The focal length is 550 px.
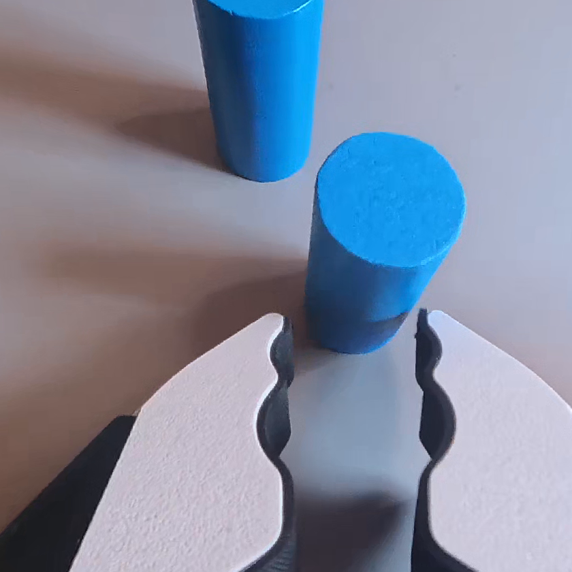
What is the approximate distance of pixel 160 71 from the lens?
0.636 ft

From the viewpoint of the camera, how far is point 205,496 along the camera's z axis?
0.255 feet

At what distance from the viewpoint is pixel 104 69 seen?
19.3cm

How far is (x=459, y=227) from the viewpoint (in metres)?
0.102

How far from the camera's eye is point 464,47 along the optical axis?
0.202m

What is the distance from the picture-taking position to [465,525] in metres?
0.068

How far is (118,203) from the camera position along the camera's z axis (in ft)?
0.573

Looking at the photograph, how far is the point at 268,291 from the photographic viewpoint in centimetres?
16.4

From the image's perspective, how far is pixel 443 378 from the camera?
98 mm
